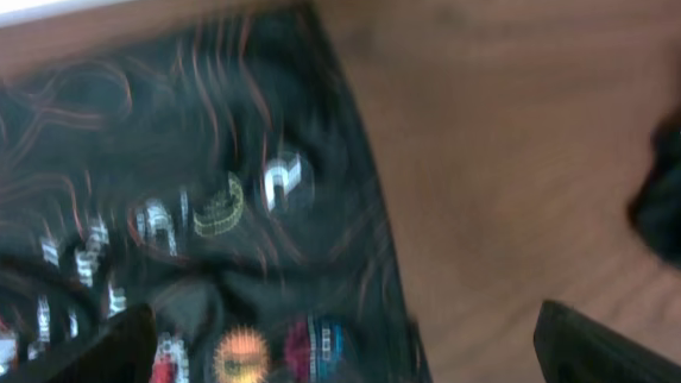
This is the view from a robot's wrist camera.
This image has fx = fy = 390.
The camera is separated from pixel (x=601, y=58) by 312 millimeters.
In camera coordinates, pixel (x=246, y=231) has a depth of 286 millimeters.
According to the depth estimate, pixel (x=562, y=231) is 300 millimeters from the camera.
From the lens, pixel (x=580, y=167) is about 305 millimeters away.
